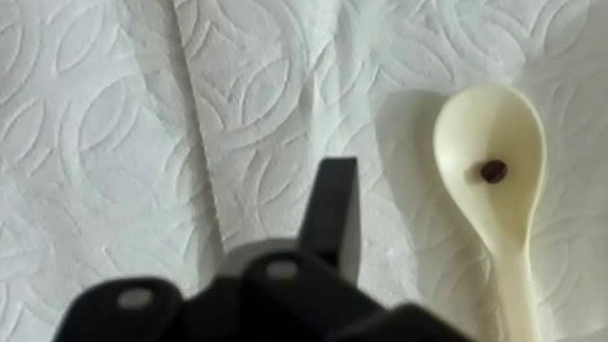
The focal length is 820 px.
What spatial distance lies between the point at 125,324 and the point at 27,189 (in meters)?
0.198

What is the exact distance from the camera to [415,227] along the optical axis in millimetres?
277

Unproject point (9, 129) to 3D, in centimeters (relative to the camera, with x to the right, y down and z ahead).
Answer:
(-9.7, -1.5, 29.3)

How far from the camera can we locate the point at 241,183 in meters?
0.284

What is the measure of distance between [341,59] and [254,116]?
35 millimetres

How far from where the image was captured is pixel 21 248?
0.295m

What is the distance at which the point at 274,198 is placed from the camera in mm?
282

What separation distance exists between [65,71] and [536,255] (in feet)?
0.558

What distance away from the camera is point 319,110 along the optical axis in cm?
27.9

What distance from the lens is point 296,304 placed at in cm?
11.1

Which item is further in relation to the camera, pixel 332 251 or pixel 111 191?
pixel 111 191

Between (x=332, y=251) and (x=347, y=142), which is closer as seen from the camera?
(x=332, y=251)

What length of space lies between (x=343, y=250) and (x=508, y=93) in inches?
6.04

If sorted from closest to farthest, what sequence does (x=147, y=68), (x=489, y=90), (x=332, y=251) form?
(x=332, y=251)
(x=489, y=90)
(x=147, y=68)

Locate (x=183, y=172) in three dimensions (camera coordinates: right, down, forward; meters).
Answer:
(-0.040, 0.000, 0.290)

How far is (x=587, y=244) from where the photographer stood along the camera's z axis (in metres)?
0.270

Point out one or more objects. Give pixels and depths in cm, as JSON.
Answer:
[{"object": "spoon", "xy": [504, 226], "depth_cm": 27.2}]

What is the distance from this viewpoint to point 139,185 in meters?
0.291
